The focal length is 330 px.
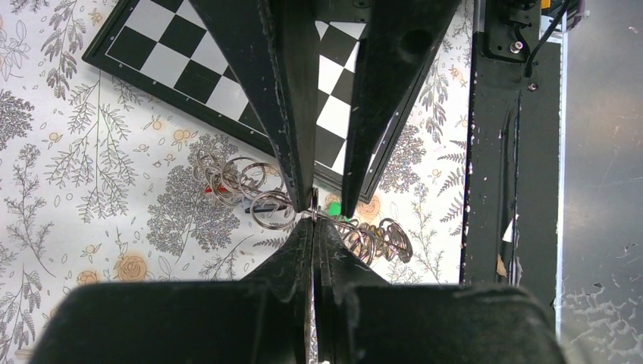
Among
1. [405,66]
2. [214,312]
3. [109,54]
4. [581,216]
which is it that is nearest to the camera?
[214,312]

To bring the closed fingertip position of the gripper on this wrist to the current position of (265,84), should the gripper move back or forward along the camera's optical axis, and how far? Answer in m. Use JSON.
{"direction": "back", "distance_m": 0.059}

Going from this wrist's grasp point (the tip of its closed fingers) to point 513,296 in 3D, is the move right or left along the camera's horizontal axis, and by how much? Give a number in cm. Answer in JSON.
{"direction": "right", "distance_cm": 2.1}

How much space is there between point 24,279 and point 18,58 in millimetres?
216

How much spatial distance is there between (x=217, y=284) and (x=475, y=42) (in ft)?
1.524

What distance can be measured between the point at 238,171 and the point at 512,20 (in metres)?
0.382

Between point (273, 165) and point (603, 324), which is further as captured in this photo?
point (603, 324)

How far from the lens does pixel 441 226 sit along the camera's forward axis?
14.66 inches

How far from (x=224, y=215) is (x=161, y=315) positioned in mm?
318

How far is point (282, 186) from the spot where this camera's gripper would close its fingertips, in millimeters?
200

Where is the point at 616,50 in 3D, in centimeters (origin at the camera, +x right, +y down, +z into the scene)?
(39.6, -18.2, 43.6)

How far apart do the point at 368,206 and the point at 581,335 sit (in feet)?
0.986

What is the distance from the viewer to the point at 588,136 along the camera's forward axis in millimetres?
414

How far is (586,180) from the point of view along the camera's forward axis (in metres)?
0.407

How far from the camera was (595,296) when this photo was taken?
1.286ft

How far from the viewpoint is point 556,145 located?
404 mm

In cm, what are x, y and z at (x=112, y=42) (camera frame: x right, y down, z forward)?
(-20.8, -14.1, 31.8)

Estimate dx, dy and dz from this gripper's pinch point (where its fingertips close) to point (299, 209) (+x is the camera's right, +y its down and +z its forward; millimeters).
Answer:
(-7, -9, -15)

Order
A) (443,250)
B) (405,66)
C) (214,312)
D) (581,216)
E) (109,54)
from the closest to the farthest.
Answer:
(214,312) → (405,66) → (109,54) → (443,250) → (581,216)

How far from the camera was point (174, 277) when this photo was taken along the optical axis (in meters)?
0.323

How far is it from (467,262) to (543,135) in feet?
0.620

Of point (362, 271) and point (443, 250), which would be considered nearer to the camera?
point (362, 271)

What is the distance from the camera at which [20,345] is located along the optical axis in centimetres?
29.6

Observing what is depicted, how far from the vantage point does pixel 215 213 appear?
13.20 inches

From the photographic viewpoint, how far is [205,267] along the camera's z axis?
32.8 cm

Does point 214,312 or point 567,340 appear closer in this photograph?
point 214,312

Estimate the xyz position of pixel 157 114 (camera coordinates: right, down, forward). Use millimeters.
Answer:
(-172, -74, 336)
